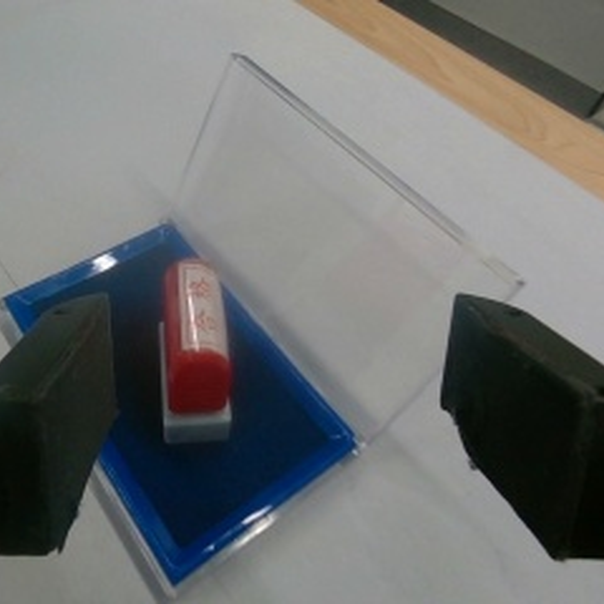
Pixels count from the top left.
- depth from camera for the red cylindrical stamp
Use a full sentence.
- Measured from the camera, the red cylindrical stamp is 166 millimeters away.
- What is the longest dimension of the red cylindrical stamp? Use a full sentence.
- Measured end to end, the red cylindrical stamp is approximately 50 millimeters.
